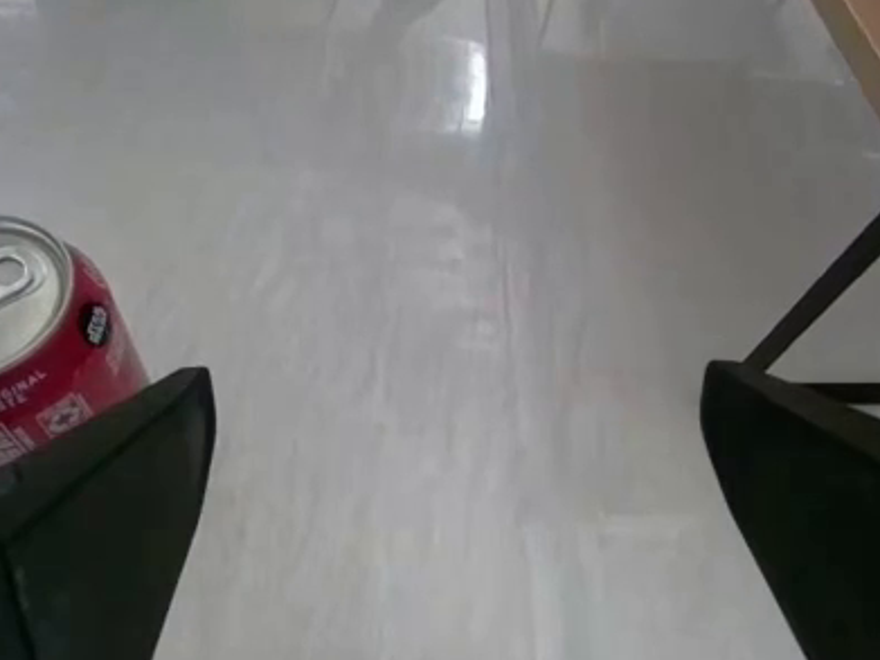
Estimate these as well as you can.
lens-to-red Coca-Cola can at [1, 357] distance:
7.4 inches.
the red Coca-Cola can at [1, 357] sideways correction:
4.4 inches left.
